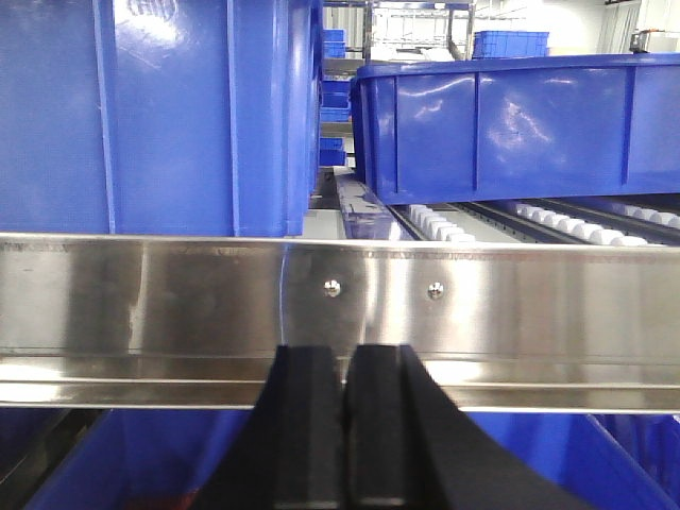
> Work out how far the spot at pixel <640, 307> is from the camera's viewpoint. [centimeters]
30 cm
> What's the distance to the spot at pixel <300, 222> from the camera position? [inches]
13 in
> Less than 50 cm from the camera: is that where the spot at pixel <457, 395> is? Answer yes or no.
Yes
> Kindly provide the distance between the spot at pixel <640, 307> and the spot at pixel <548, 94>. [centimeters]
44 cm
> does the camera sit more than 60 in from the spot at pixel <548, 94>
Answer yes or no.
No
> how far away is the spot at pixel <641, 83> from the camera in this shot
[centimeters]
67 cm
